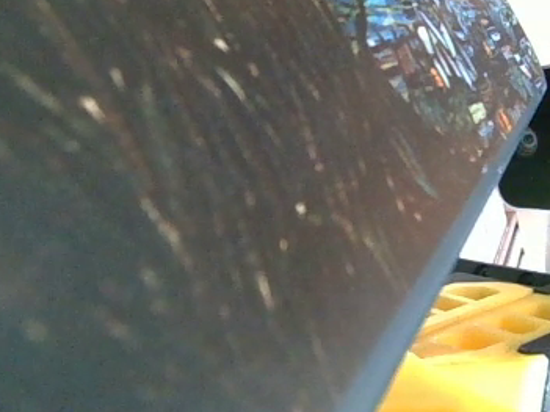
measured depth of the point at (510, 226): 24.1 in
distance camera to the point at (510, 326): 5.3 in
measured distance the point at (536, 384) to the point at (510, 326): 0.9 in
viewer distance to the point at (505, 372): 4.4 in
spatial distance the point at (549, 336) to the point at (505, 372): 0.7 in
